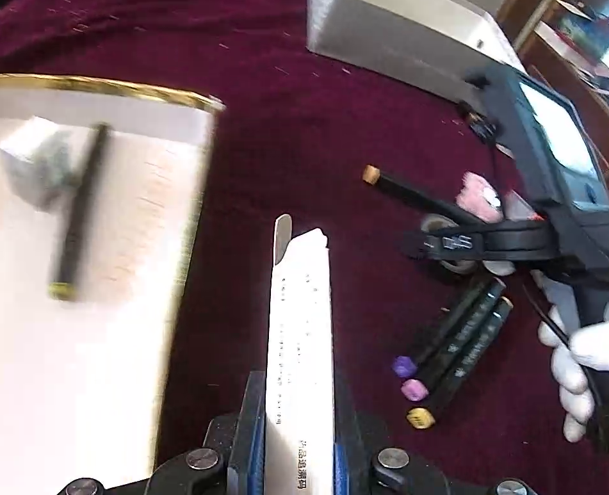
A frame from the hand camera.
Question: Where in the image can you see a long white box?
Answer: (298, 428)

